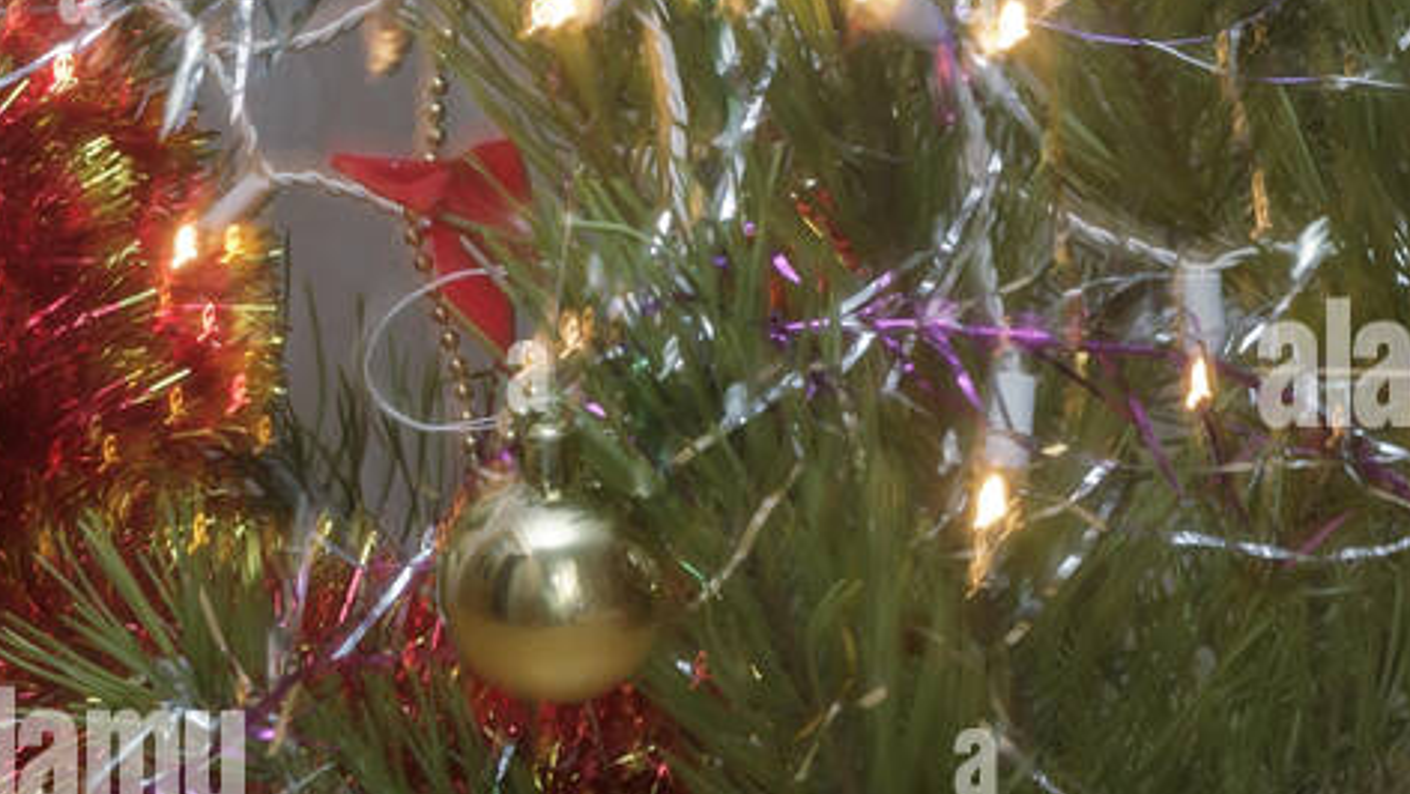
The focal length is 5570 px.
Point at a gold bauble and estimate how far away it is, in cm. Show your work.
Location: (548, 592)
Opposite edges: (449, 517), (640, 664)
Size in pixels = √((640 - 449)² + (664 - 517)²) = 241 px
True size ≈ 4.3 cm
Distance = focal length · true size / size in pixels = 5570 · 4.3 / 241 = 99.4 cm
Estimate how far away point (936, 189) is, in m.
1.039
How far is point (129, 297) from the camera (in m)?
1.140
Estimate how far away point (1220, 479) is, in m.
1.041
